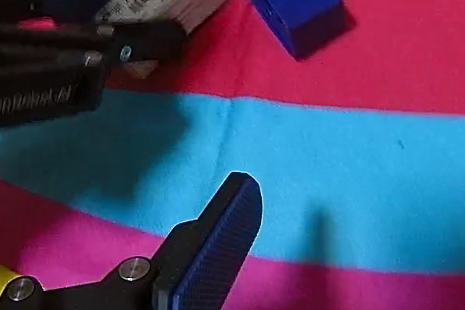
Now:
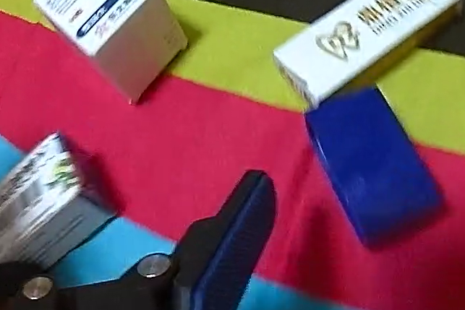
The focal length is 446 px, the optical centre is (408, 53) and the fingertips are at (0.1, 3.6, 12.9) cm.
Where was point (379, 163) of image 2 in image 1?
out of view
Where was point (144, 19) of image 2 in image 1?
out of view
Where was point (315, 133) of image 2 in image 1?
out of view
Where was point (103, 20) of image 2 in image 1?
out of view
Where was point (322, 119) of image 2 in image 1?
out of view
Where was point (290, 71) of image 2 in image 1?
out of view
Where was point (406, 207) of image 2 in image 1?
[317, 9]
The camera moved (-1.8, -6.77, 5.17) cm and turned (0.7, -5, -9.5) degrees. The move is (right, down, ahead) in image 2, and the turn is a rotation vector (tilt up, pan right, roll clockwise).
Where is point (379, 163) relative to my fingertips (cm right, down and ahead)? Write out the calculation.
In image 1: out of view, so can't triangulate
Depth by eye ≈ 13.8 cm
Right of the camera = (x - centre x) * depth / focal length = (379 - 408) * 13.8 / 446 = -0.9 cm
Down from the camera = (y - centre y) * depth / focal length = (163 - 53) * 13.8 / 446 = 3.4 cm
From the fingertips = (right, down, depth) - fingertips = (-0.9, 3.4, 13.8) - (0.1, 3.6, 12.9) = (-1.0, -0.2, 0.9) cm
If I closed now, would that point be between the fingertips? maybe
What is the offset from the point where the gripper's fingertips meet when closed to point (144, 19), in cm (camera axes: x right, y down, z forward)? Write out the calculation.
In image 1: out of view, so can't triangulate
Depth by eye ≈ 15.4 cm
Right of the camera ≈ -10.5 cm
Down from the camera ≈ -1.3 cm
From the fingertips = (right, down, depth) - fingertips = (-10.5, -1.3, 15.4) - (0.1, 3.6, 12.9) = (-10.6, -4.9, 2.5) cm
If I closed now, would that point be between the fingertips? no
